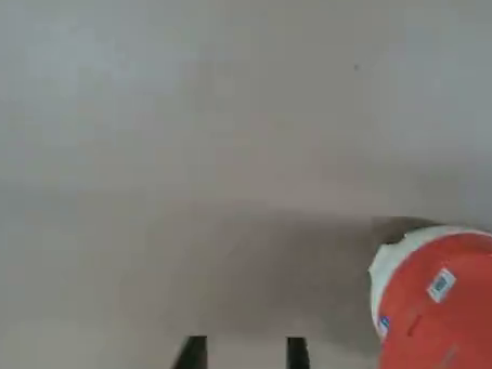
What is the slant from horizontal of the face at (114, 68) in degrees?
0
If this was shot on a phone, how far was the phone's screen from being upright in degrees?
80
